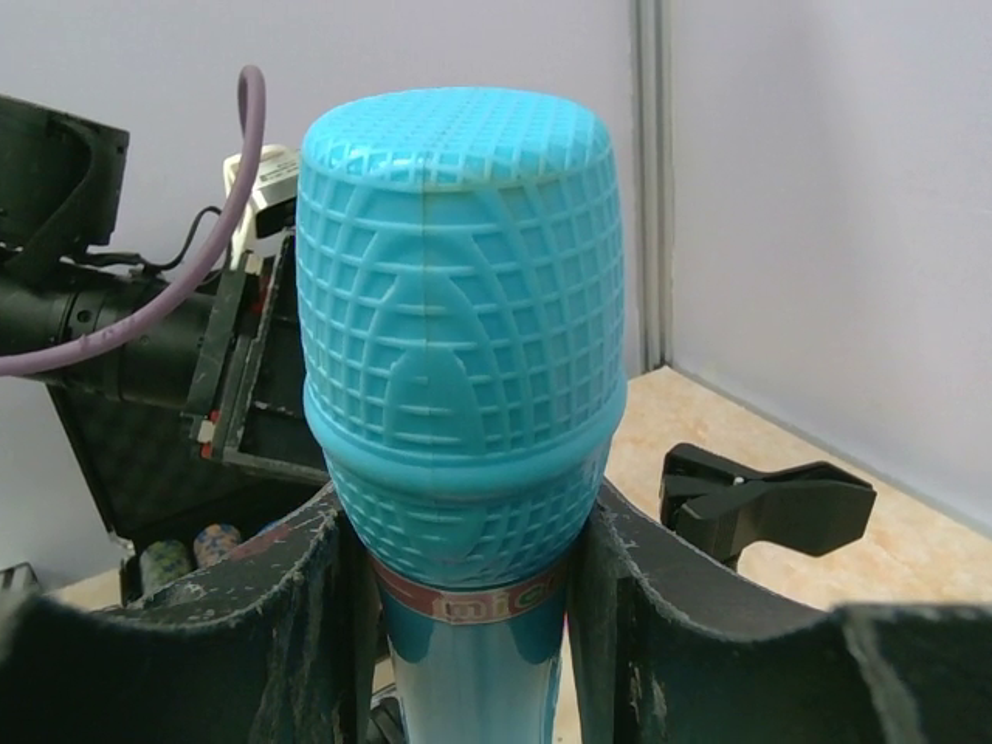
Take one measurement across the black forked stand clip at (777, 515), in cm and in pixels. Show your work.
Real span: about 8.2 cm
Opposite edges: (660, 500), (865, 527)
Span in the image = sqrt((865 - 660)^2 + (527 - 500)^2) = 207 px
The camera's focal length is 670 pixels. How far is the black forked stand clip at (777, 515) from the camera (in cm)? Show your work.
Depth = focal length * real span / span in the image = 670 * 8.2 / 207 = 26.5 cm
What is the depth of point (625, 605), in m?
0.076
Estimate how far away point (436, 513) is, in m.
0.085
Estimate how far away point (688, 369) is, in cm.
84.0
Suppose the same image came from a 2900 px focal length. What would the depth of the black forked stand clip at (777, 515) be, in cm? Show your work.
Depth = focal length * real span / span in the image = 2900 * 8.2 / 207 = 114.9 cm
